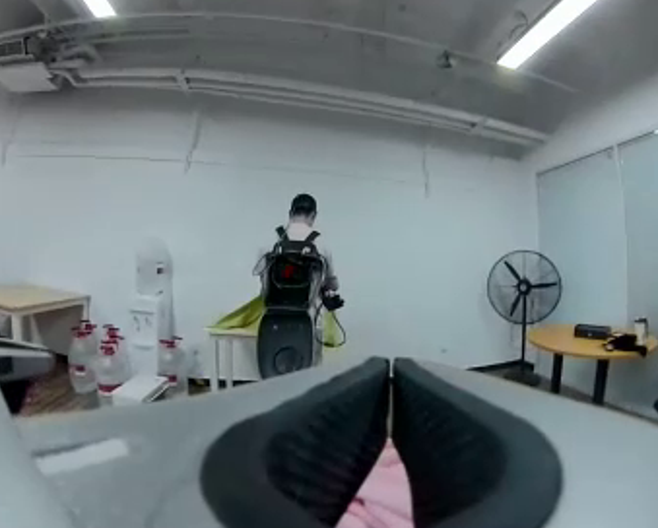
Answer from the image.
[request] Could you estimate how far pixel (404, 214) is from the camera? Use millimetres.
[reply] Approximately 3046 millimetres
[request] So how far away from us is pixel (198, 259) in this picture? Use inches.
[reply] Approximately 114.1 inches
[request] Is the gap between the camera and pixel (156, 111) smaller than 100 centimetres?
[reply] Nope
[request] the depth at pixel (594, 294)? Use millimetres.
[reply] Approximately 2101 millimetres
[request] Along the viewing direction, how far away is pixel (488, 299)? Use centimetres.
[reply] Approximately 311.0 centimetres
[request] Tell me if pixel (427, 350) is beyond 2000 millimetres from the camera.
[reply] Yep
